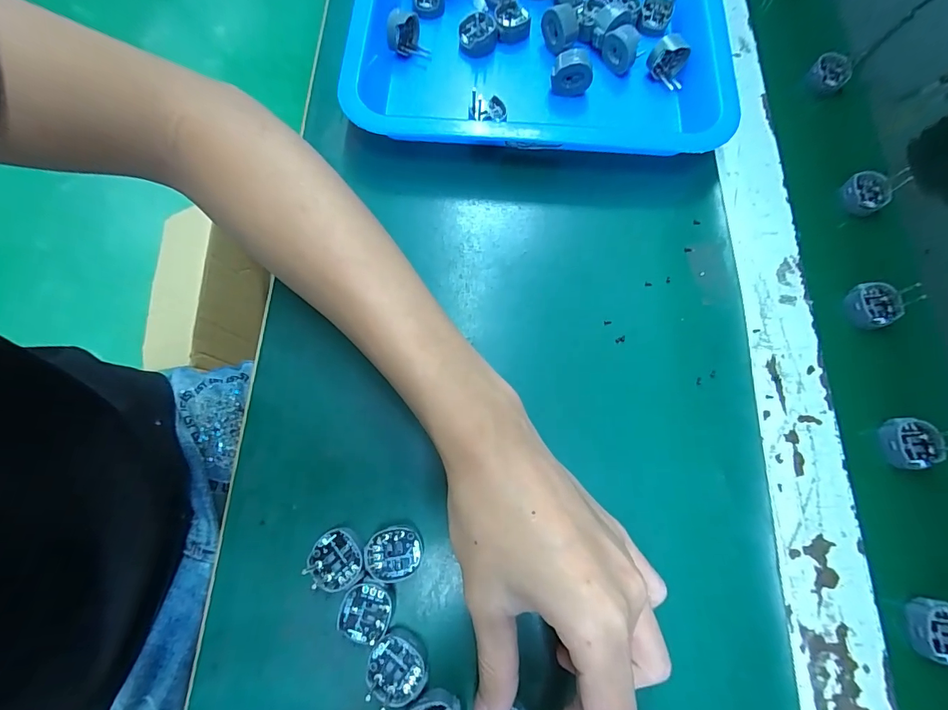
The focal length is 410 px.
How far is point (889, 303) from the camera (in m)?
0.255
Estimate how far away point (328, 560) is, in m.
0.207
